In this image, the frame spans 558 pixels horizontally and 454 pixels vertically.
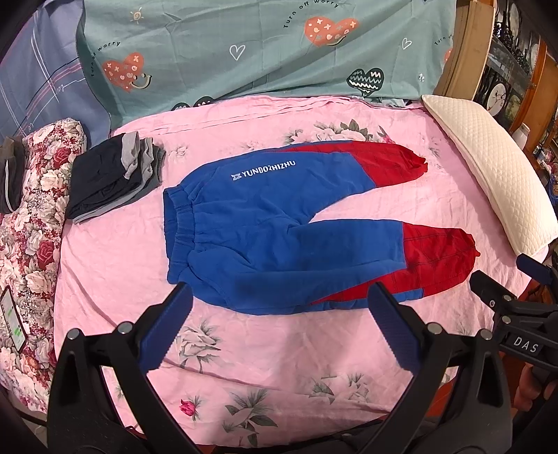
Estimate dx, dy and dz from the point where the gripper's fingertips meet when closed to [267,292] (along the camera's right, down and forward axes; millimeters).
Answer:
(-16, 60, 158)

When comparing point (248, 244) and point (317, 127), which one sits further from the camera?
point (317, 127)

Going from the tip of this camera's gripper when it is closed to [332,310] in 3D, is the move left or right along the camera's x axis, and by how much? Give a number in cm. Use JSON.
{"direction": "right", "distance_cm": 8.1}

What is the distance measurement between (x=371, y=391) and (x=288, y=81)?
73.3 centimetres

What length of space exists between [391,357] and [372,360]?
1.22 inches

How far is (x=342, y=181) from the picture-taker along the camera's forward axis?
0.411 meters

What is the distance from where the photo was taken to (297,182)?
0.413m

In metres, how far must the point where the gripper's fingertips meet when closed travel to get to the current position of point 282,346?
0.195

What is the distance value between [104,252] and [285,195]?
1.312ft

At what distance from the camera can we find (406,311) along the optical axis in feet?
0.253

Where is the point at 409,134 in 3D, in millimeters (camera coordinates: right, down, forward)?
(422, -288, 563)

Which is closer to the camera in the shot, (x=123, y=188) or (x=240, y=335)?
(x=240, y=335)

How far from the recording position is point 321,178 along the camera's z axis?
41.4cm

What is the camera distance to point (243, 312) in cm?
28.4

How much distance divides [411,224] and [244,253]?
12.56 inches

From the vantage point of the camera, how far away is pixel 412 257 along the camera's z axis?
336 millimetres

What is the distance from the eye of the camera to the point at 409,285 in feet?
0.965

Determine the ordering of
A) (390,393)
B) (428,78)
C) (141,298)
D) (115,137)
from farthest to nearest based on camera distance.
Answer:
(428,78), (115,137), (141,298), (390,393)

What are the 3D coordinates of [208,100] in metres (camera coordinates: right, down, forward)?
(-0.200, -0.352, 0.524)

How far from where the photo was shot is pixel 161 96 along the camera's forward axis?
50.3 centimetres

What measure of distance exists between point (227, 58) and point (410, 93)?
64.8cm

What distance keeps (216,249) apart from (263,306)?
0.376 ft

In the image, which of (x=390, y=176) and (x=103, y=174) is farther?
(x=390, y=176)

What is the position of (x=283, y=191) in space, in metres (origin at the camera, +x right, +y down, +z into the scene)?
(0.009, -0.060, 0.403)

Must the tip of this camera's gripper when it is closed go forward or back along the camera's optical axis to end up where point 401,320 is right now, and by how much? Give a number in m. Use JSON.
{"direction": "back", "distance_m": 0.057}

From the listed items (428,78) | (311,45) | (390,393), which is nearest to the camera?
(390,393)

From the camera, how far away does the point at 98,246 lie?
349 mm
